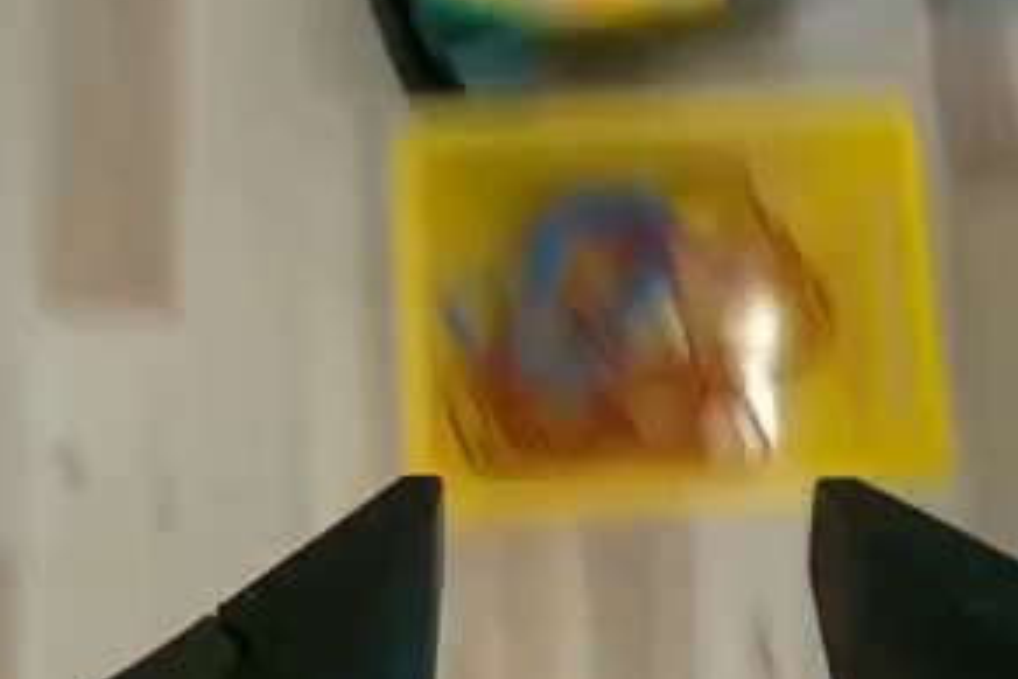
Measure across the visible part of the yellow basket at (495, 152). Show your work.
Actual size ~ 13.1 cm
Opposite edges: (661, 96), (677, 505)
Size in pixels = sqrt((677 - 661)**2 + (505 - 96)**2) = 409 px
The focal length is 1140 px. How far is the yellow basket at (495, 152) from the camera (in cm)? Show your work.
Distance from the camera = focal length * actual size / size in pixels = 1140 * 13.1 / 409 = 36.5 cm
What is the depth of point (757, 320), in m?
0.377
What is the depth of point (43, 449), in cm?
37.0
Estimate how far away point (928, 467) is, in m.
0.319
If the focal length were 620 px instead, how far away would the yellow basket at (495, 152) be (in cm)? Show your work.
Distance from the camera = focal length * actual size / size in pixels = 620 * 13.1 / 409 = 19.9 cm
